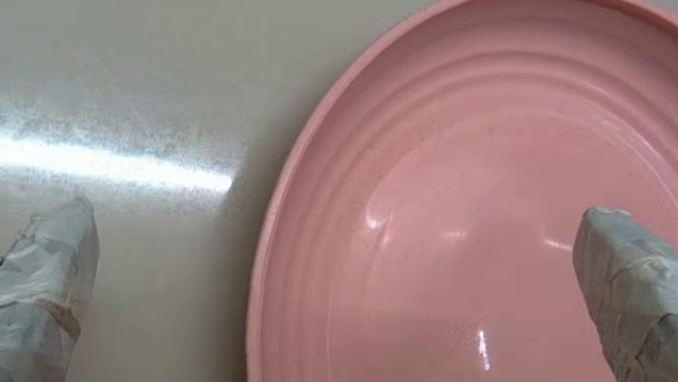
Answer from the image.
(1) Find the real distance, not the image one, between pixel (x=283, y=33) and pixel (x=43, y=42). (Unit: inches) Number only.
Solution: 2.5
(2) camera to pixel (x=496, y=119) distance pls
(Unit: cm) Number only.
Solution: 21.0
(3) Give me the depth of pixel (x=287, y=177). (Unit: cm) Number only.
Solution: 15.4
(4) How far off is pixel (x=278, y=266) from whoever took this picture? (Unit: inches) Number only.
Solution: 6.4
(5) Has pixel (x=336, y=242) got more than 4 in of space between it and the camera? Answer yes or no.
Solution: yes
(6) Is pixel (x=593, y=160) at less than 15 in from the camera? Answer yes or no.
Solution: yes
